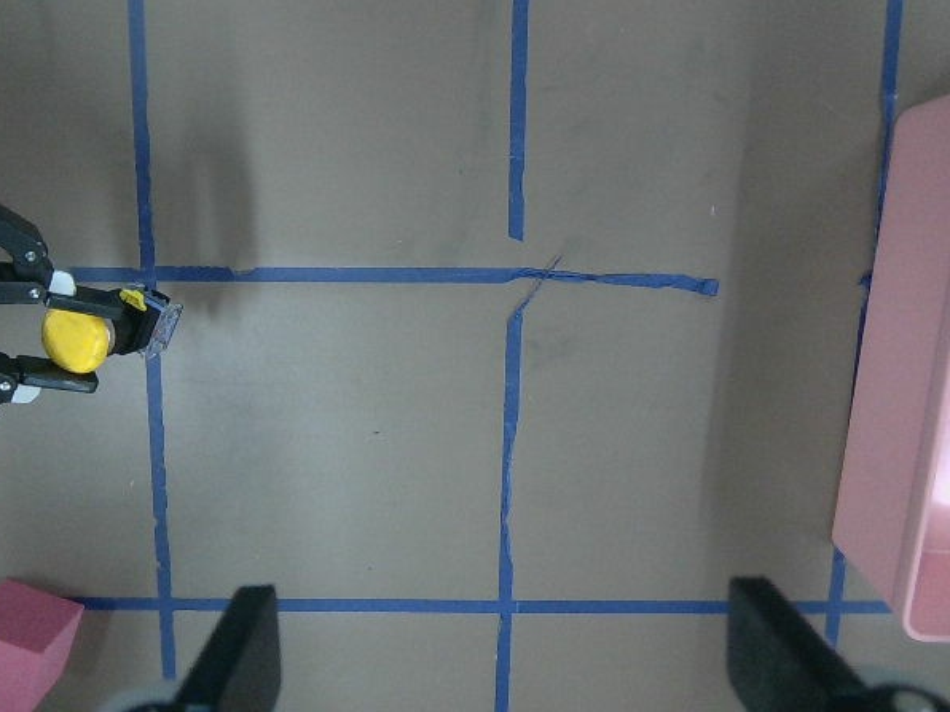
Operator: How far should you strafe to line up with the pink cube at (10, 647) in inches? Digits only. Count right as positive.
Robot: -11.3
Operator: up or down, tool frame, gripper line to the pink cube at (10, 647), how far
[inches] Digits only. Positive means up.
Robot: -6.8
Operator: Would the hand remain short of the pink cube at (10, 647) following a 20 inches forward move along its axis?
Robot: No.
